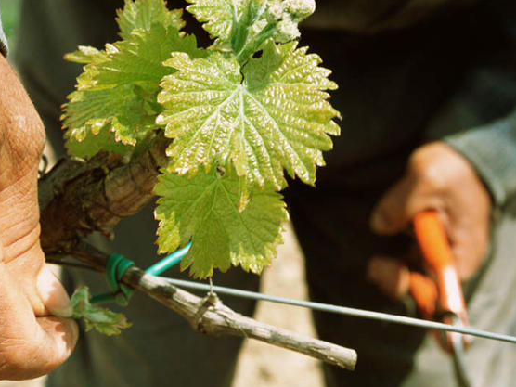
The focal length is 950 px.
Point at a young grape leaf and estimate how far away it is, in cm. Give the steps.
Location: (250, 115)
Opposite edges: (162, 111), (337, 115)
Span in the image = √((337 - 162)² + (115 - 111)²) = 175 px
Actual span ≈ 6.2 cm
Depth = focal length · actual span / span in the image = 950 · 6.2 / 175 = 33.7 cm
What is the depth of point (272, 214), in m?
0.35
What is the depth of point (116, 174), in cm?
38.6
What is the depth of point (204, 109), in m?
0.34
